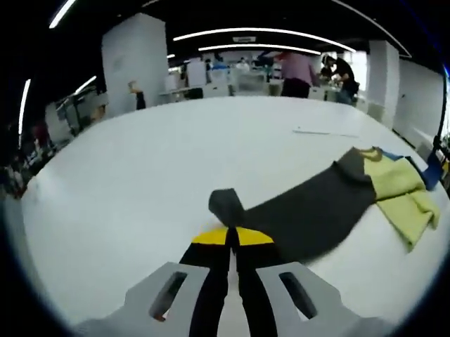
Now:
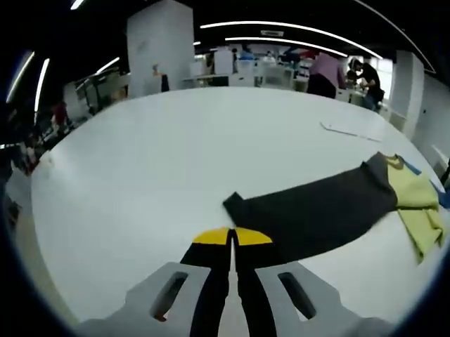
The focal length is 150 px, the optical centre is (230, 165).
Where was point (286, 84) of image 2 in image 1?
[260, 89]
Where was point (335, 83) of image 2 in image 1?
[309, 82]
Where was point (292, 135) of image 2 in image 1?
[260, 144]
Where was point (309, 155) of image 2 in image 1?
[278, 162]
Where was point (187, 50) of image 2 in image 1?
[161, 64]
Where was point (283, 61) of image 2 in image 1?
[257, 66]
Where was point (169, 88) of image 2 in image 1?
[145, 105]
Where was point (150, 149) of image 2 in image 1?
[126, 173]
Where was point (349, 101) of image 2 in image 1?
[325, 98]
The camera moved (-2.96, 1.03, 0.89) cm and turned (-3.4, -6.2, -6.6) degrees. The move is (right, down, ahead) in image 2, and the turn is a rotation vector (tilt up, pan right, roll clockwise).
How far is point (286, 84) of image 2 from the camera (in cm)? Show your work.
Same point in image 1: (260, 89)
Lens distortion: too large to triangulate
Depth ≈ 185.9 cm
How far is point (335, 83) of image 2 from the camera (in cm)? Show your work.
Same point in image 1: (309, 82)
Lens distortion: too large to triangulate
Depth ≈ 138.7 cm
